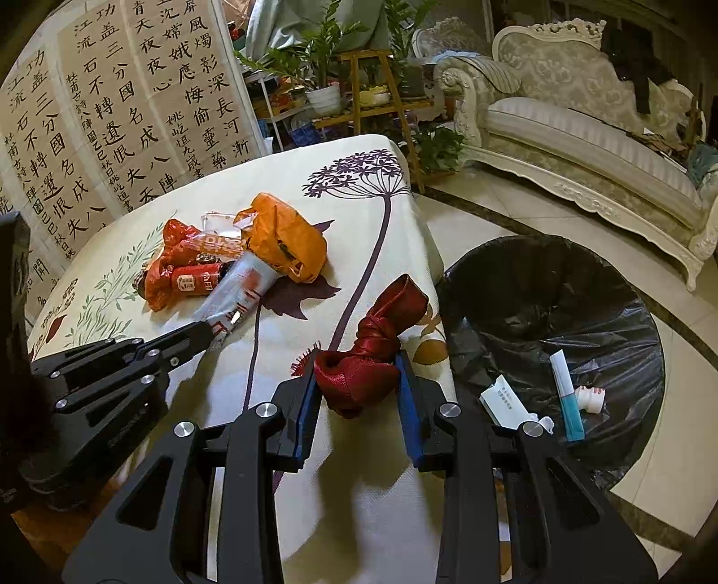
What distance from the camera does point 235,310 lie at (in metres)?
0.167

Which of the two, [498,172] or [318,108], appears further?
[498,172]

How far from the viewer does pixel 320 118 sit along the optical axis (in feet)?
3.342

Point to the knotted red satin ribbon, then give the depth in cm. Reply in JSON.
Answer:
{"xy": [377, 348], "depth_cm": 11.2}

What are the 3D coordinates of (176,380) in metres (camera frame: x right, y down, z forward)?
(-0.122, 0.060, 0.148)

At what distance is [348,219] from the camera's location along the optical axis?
0.735 feet

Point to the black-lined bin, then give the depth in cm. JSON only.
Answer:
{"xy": [552, 288], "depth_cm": 29.5}

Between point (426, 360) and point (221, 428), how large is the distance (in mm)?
98

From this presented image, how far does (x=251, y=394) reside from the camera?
13.6cm

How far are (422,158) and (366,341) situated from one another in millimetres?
1370

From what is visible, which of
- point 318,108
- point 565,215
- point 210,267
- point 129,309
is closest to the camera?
point 210,267

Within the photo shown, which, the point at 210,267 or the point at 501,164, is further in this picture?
the point at 501,164

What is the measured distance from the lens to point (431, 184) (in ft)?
4.598

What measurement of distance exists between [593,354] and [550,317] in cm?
9.4

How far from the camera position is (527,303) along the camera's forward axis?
1.051ft

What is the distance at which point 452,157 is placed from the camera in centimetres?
119.3

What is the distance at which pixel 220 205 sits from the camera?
306 mm

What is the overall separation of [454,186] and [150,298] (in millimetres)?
1479

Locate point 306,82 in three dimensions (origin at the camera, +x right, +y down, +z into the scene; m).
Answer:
(-0.237, -0.922, 0.966)
